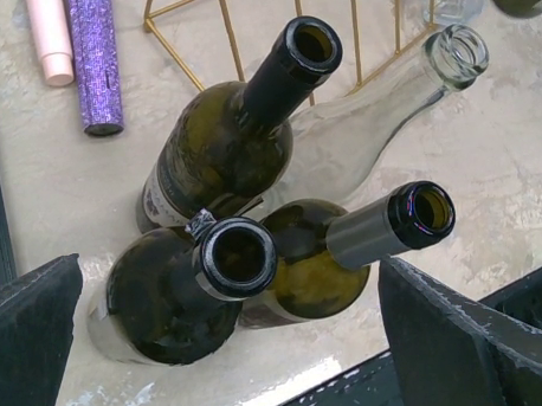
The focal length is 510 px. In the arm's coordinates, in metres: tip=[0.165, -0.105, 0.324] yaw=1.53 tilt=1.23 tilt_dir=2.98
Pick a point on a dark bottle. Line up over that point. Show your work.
Dark bottle: at (139, 332)
Where the gripper would land: (197, 282)
Error right in the image ≈ -0.007 m
Error up in the image ≈ -0.010 m
Image right, in the arm's axes = (cos(yaw), sin(yaw)) = (cos(1.53), sin(1.53)) = (0.041, 0.999)
Image up, in the arm's axes = (-sin(yaw), cos(yaw)) = (-0.999, 0.041)
Move = error right × image right + error up × image up = -0.007 × (0.041, 0.999) + (-0.010) × (-0.999, 0.041) = (0.010, -0.007) m
Goal = tip + move = (0.165, -0.105) + (0.010, -0.007) = (0.175, -0.112) m
Distance to move = √(0.010² + (-0.007)²) = 0.012 m
Lined up to begin with (within 0.02 m)? 0.012 < 0.02, so yes
